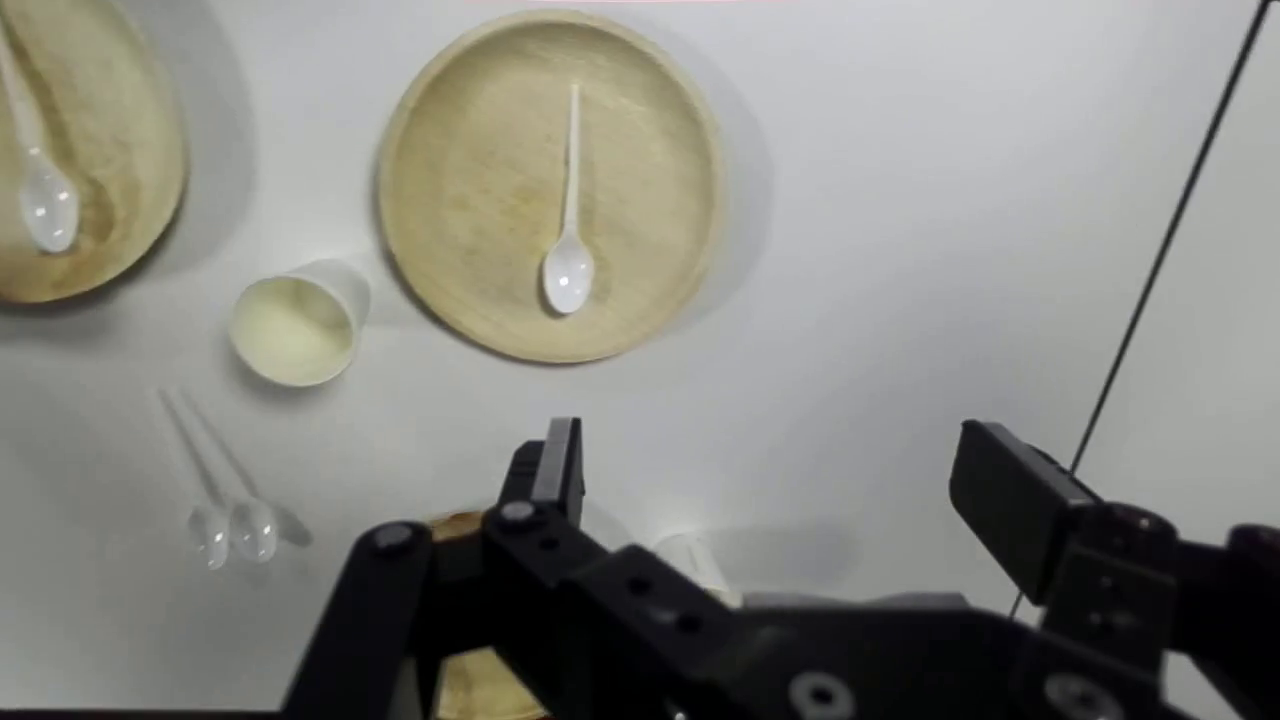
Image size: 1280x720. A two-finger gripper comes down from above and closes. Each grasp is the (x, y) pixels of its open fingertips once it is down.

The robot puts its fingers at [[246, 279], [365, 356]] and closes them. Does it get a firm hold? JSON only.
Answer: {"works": true}

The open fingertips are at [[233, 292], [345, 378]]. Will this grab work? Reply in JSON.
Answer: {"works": true}

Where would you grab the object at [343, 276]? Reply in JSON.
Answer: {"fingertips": [[251, 271], [362, 360]]}

